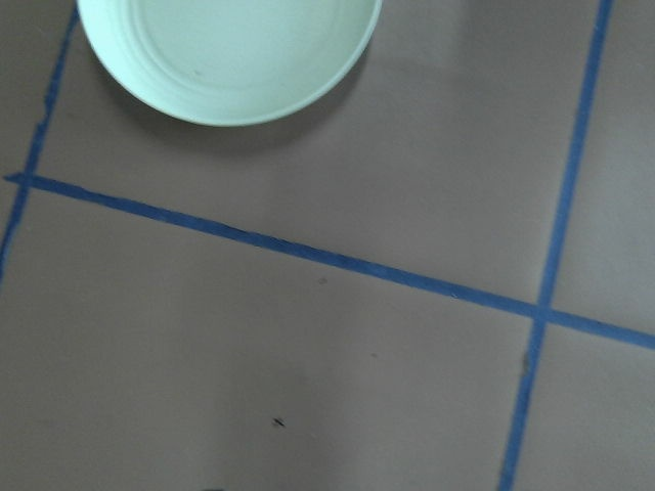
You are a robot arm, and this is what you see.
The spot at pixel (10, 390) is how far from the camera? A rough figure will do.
Approximately 0.36 metres.

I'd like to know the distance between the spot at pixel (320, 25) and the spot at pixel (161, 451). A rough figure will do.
About 0.34 metres, straight-line.

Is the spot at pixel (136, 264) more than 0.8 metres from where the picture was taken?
No.

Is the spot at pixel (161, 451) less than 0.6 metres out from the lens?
Yes.

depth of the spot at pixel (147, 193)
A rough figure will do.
The camera is 0.37 metres from the spot at pixel (147, 193).

